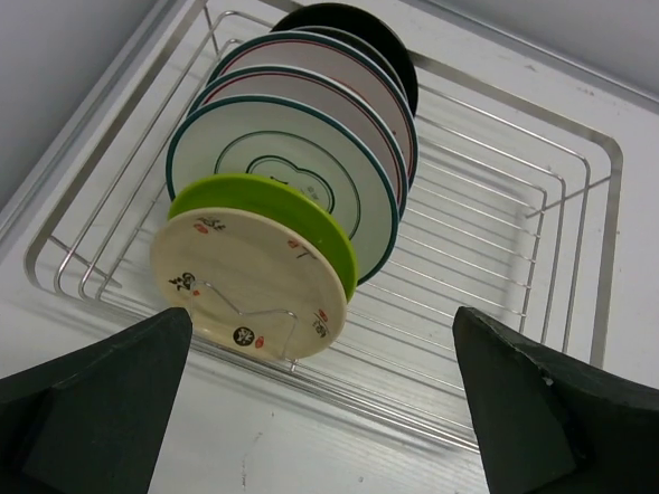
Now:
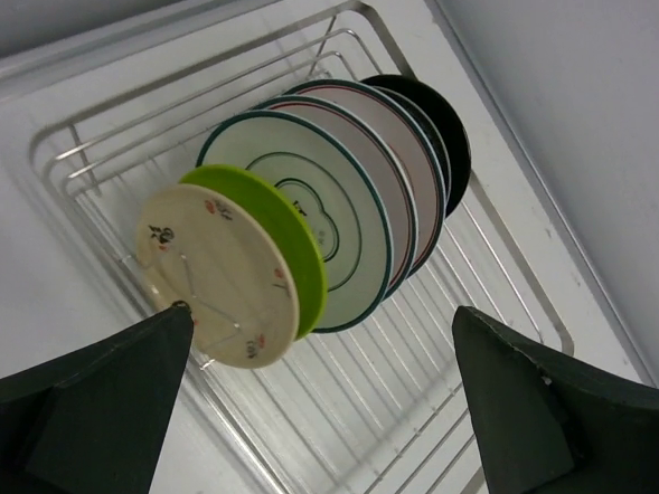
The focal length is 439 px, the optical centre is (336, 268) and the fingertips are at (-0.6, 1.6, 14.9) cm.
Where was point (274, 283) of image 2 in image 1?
[296, 255]
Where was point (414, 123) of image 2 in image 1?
[328, 38]
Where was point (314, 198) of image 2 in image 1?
[285, 163]
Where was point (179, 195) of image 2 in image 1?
[170, 235]
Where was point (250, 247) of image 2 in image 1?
[255, 239]
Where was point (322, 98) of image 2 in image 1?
[236, 69]
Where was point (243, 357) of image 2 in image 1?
[317, 340]
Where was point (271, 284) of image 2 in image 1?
[294, 258]
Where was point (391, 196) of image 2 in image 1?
[348, 116]
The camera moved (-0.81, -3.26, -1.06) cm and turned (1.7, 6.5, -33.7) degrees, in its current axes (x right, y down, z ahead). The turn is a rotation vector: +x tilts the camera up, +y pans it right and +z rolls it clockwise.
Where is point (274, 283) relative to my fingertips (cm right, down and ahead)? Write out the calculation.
Same point in image 1: (296, 255)
Lens distortion: small
Without the rotation = (296, 255) rotated by (-1.7, -6.5, 33.7) degrees = (258, 233)
Parallax in y = 233 - 283 = -50 px
Pixels from centre = 233 - 268 = -35 px
Depth = (focal length * move down - pixels from centre * move ahead) / parallax = (439 * (-3.26) - (-35) * (-1.06)) / (-50) = (-1431.14 - 37.1) / (-50) = -1468.24 / (-50) = 29.4 cm
Right of the camera = (x - centre x) * depth / focal length = (274 - 336) * 29.4 / 439 = -4.2 cm
Down from the camera = (y - centre y) * depth / focal length = (283 - 268) * 29.4 / 439 = 1.0 cm
Offset = (right, down, depth) - fingertips = (-4.2, 1.0, 29.4) - (-0.6, 1.6, 14.9) = (-3.6, -0.6, 14.5) cm
Between the fingers? no
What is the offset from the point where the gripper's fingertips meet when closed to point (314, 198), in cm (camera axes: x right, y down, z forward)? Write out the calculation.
Same point in image 1: (285, 163)
Lens distortion: small
Without the rotation = (285, 163) rotated by (-1.7, -6.5, 33.7) degrees = (301, 150)
Parallax in y = 150 - 198 = -48 px
Pixels from centre = 150 - 268 = -118 px
Depth = (focal length * move down - pixels from centre * move ahead) / parallax = (439 * (-3.26) - (-118) * (-1.06)) / (-48) = (-1431.14 - 125.08) / (-48) = -1556.22 / (-48) = 32.4 cm
Right of the camera = (x - centre x) * depth / focal length = (314 - 336) * 32.4 / 439 = -1.6 cm
Down from the camera = (y - centre y) * depth / focal length = (198 - 268) * 32.4 / 439 = -5.2 cm
Offset = (right, down, depth) - fingertips = (-1.6, -5.2, 32.4) - (-0.6, 1.6, 14.9) = (-1.0, -6.8, 17.5) cm
Between the fingers? no
